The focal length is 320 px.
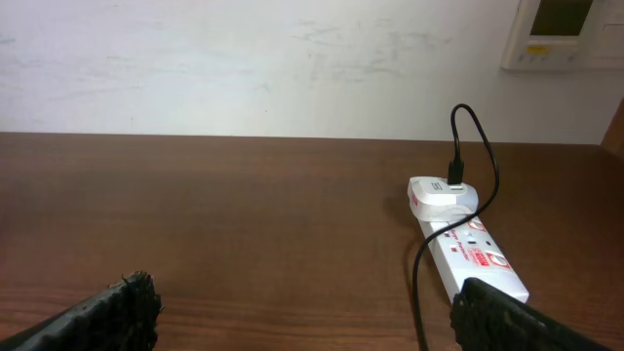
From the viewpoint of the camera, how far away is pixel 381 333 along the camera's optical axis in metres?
0.27

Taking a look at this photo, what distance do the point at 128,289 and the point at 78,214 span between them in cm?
41.0

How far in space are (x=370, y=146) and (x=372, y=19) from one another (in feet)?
0.71

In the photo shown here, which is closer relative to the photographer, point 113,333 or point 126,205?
point 113,333

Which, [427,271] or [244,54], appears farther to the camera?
[244,54]

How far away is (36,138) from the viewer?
0.61m

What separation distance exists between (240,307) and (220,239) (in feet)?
0.33

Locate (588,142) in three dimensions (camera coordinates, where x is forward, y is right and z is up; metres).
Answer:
(0.613, 0.546, 0.062)

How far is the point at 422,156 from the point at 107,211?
49.3 centimetres

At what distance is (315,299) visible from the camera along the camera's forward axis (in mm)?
295

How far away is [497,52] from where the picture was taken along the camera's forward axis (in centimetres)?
53.9

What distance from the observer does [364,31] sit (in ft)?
1.74

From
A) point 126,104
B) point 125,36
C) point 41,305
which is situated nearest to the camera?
point 41,305

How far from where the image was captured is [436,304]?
0.29 m

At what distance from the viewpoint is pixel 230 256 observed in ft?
1.12

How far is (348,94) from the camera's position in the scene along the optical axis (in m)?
0.58

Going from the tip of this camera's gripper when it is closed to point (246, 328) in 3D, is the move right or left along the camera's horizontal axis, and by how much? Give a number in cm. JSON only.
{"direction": "left", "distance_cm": 5.3}

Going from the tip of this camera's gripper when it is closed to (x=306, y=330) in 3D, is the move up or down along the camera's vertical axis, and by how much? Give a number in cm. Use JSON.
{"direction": "down", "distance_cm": 9.8}

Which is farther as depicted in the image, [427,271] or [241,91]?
[241,91]

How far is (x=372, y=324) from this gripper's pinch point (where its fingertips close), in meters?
0.21

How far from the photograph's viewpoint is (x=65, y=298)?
0.957 feet

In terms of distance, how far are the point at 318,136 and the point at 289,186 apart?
188mm

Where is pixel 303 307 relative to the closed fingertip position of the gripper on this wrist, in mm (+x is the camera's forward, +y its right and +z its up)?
(193, -5, -86)

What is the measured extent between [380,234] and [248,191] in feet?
0.64

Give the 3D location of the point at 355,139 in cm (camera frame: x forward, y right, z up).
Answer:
(62.1, 9.0, 6.8)

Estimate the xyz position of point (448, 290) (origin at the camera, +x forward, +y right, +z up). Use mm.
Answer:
(294, 131, -108)

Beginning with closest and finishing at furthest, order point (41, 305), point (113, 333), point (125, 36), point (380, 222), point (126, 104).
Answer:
point (113, 333), point (41, 305), point (380, 222), point (125, 36), point (126, 104)
